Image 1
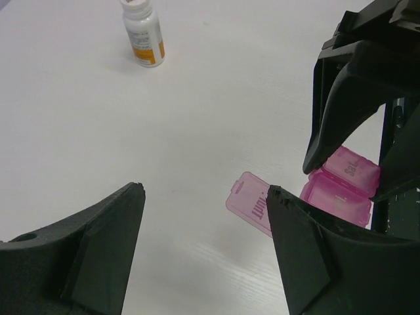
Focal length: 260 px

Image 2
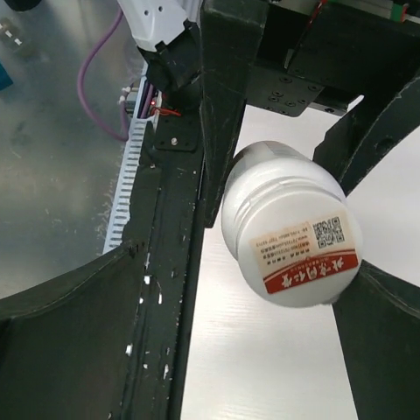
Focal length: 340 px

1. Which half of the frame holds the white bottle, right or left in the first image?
Left.
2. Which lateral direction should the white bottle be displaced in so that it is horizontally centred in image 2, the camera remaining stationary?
Left.
